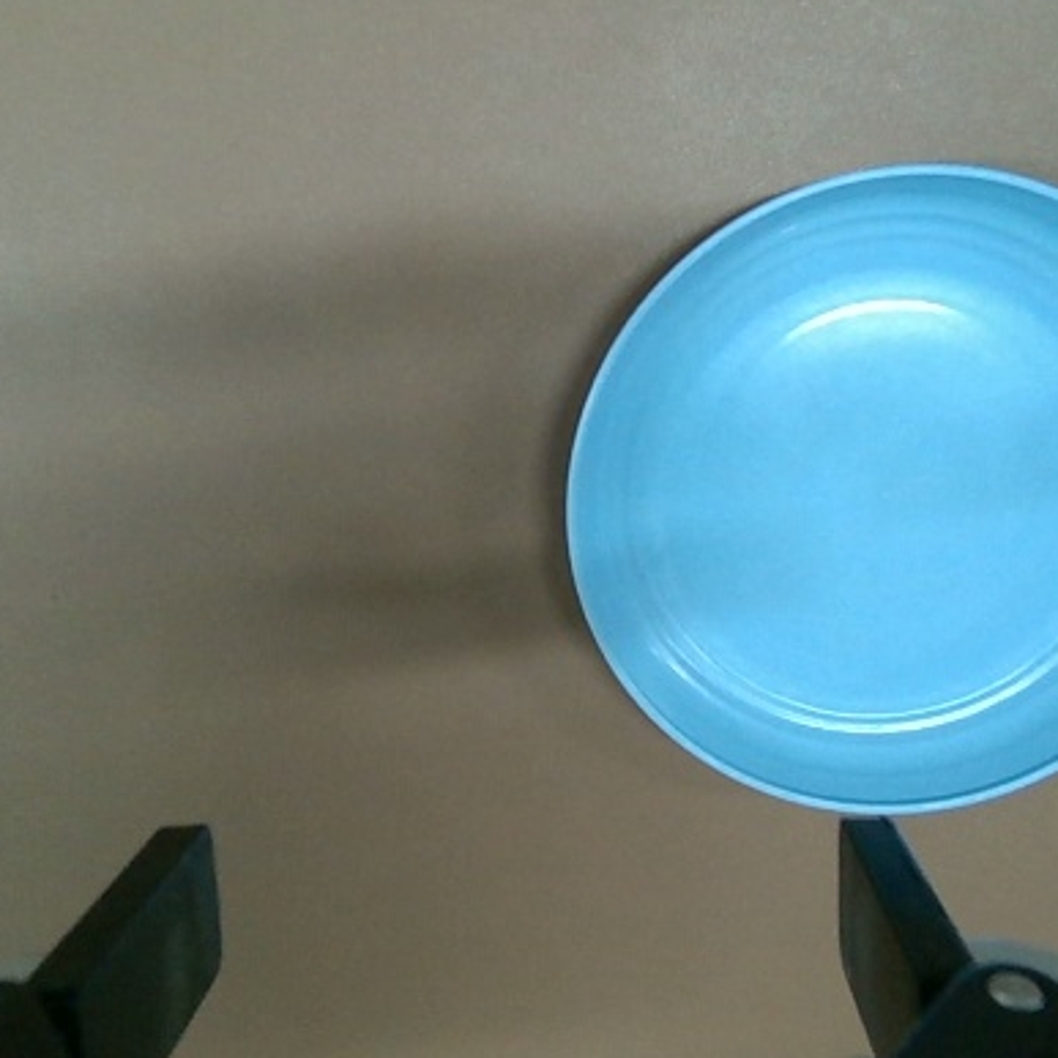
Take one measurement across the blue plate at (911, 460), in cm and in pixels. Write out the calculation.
Physical size ≈ 19.4 cm
Opposite edges: (906, 168), (906, 810)
Size in pixels = 810 - 168 = 642 px
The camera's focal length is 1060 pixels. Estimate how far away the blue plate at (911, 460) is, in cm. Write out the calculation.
Distance from the camera = focal length * physical size / size in pixels = 1060 * 19.4 / 642 = 32.0 cm
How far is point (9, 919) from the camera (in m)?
0.372
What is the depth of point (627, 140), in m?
0.308
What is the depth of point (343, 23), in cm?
30.1
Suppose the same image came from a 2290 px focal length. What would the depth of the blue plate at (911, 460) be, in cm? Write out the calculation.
Distance from the camera = focal length * physical size / size in pixels = 2290 * 19.4 / 642 = 69.2 cm
